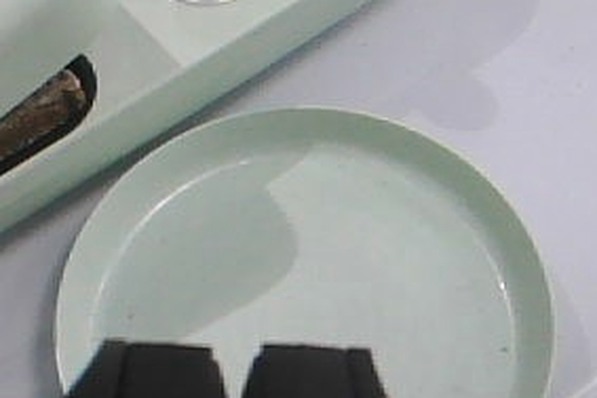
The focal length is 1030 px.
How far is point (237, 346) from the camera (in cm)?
39.3
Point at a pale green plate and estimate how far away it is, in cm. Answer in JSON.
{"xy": [294, 226], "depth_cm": 42.0}
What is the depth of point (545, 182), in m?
0.432
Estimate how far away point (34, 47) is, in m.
0.344
